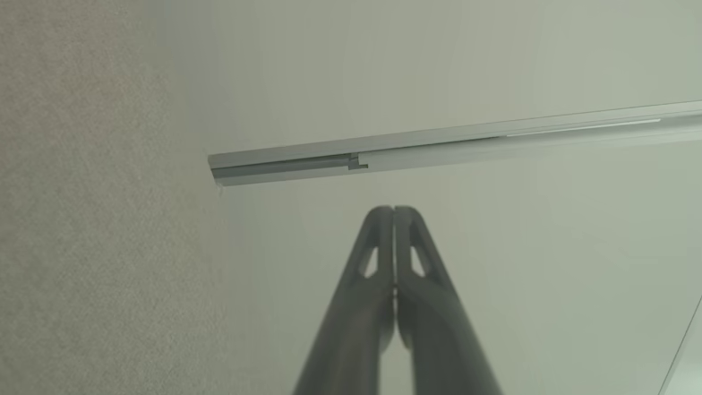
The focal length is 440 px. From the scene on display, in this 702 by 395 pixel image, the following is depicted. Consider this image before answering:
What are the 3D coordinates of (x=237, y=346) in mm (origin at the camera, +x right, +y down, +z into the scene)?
(-107, 142, 437)

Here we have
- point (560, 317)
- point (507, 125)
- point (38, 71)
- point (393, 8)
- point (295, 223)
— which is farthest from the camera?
point (560, 317)

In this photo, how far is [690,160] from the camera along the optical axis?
76.7 cm

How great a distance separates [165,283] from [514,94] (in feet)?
1.969

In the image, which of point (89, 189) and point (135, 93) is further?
point (135, 93)

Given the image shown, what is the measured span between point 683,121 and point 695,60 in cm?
11.9

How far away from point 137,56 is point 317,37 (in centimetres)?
38.5

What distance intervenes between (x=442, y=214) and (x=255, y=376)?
0.480 metres

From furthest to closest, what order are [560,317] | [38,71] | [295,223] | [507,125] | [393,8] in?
[560,317]
[295,223]
[507,125]
[393,8]
[38,71]

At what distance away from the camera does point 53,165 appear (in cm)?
22.0

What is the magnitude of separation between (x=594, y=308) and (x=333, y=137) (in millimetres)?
753

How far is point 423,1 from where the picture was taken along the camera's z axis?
2.030ft

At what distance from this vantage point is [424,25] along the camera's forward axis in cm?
63.8

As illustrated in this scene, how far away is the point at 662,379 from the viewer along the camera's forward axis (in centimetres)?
115.2

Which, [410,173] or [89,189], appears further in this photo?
[410,173]

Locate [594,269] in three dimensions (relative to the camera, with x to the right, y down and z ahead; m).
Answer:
(0.539, 0.160, 0.919)

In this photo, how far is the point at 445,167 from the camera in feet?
2.566

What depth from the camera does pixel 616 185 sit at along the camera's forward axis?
31.46 inches

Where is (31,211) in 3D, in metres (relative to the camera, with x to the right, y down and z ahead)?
(-0.140, 0.006, 0.206)

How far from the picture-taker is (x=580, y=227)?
0.857m

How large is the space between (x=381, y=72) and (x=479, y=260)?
1.487 feet

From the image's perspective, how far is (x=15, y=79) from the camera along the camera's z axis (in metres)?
0.203

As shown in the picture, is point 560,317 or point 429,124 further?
point 560,317
